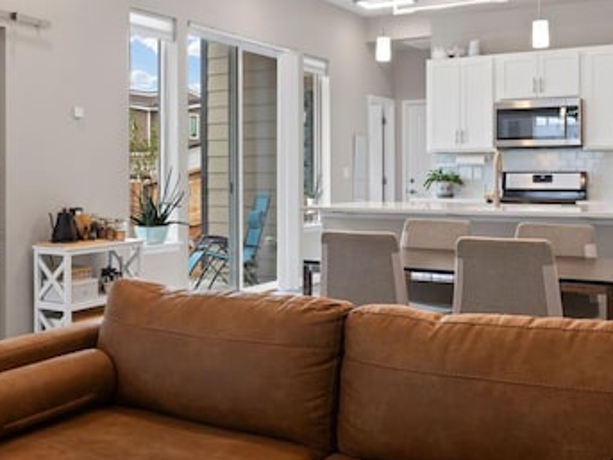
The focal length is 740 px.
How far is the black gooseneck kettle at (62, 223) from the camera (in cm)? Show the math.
Edge pixels: (64, 208), (64, 243)
Real span ≈ 22.1 cm
Span in pixels = 243 - 208 = 35 px
Depth = focal length · real span / span in pixels = 740 · 22.1 / 35 = 467.3 cm
